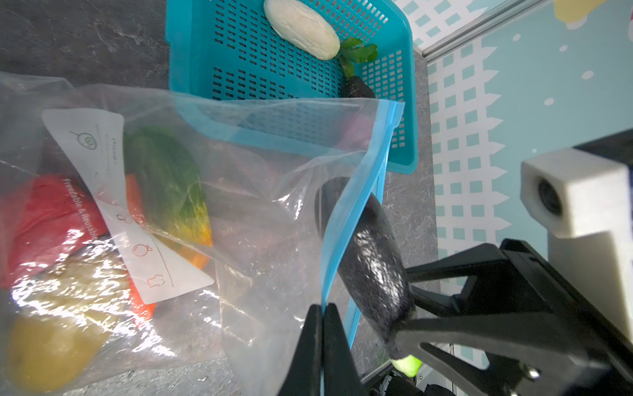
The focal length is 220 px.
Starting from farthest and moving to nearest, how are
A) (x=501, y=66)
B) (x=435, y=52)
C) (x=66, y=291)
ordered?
1. (x=435, y=52)
2. (x=501, y=66)
3. (x=66, y=291)

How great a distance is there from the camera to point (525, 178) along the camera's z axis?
11.8 cm

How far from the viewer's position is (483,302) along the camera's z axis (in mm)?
162

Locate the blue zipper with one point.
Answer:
(355, 192)

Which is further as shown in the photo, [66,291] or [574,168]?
[66,291]

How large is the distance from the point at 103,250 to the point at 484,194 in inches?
28.58

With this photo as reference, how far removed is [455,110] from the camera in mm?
644

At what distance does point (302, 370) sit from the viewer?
63 millimetres

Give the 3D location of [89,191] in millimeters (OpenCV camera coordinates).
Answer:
(-171, 1, 163)

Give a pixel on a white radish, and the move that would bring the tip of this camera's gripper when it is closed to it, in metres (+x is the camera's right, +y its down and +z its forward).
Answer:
[301,31], offset (-0.028, -0.270, 0.231)

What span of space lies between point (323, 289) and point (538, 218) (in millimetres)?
118

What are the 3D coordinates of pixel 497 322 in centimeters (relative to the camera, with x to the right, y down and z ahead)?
(9.3, 6.5, 11.7)

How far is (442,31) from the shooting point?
623 mm

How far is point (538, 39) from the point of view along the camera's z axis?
510mm

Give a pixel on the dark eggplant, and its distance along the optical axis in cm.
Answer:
[370, 261], 12.4 cm

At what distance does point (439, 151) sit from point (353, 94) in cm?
42.5

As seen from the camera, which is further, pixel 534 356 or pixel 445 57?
pixel 445 57

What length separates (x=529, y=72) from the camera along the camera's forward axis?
521mm

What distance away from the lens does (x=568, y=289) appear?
12.7cm

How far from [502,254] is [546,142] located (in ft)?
1.746
